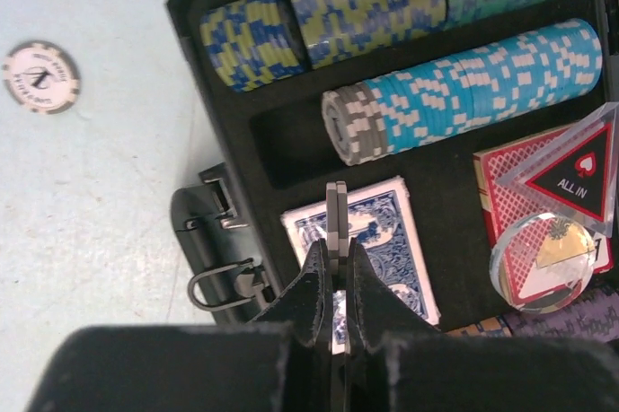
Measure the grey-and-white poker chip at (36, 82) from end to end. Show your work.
Physical size ≈ 4.1 cm
Opposite edges: (18, 101), (66, 54)
Size in the image = √((66 - 18)² + (101 - 54)²) = 67 px
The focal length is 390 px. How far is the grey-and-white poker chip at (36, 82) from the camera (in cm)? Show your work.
Depth = focal length · physical size / size in the image = 390 · 4.1 / 67 = 23.9 cm
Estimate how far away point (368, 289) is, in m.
0.095
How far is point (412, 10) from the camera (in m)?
0.175
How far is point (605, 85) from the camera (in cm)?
20.2
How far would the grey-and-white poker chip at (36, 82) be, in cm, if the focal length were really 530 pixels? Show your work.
Depth = focal length · physical size / size in the image = 530 · 4.1 / 67 = 32.4 cm
